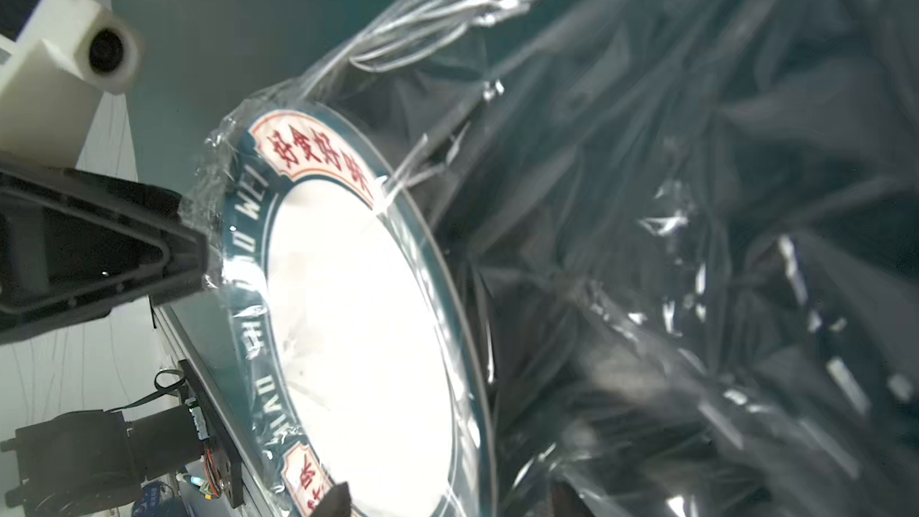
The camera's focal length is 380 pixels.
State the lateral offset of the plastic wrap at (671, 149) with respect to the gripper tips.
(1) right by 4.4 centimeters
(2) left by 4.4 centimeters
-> 1
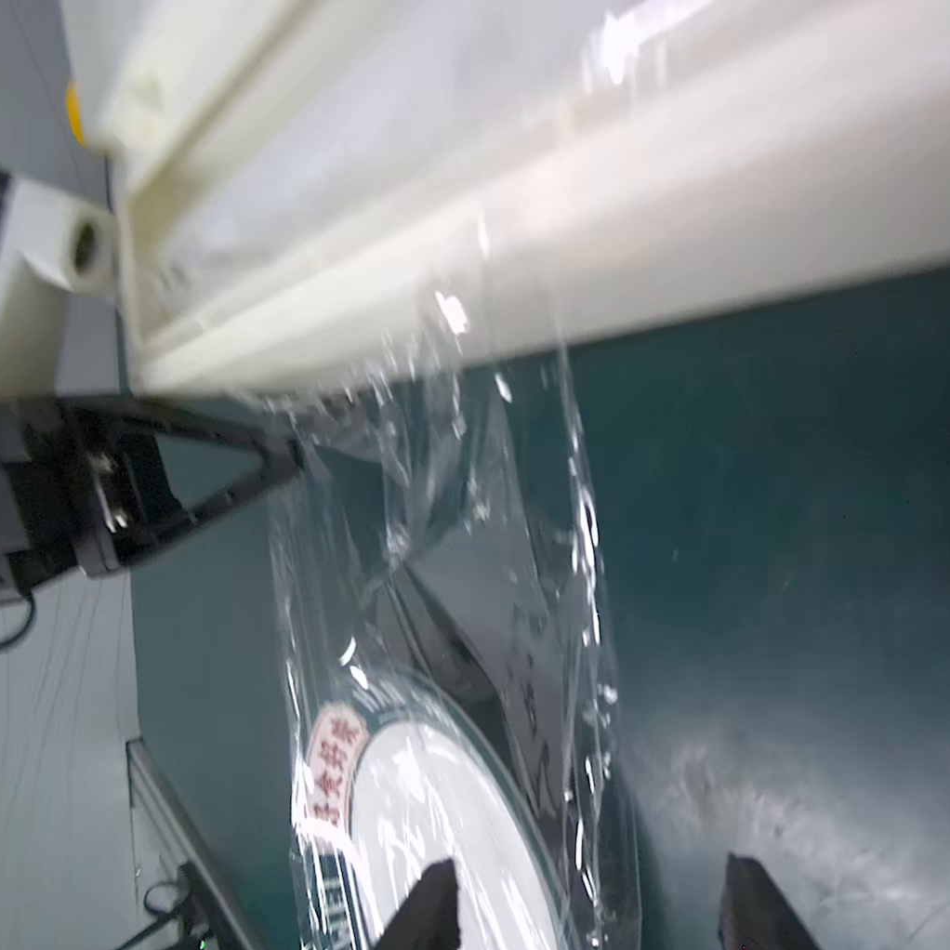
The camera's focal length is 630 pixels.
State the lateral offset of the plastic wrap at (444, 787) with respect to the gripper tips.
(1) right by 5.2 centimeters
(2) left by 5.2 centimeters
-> 2
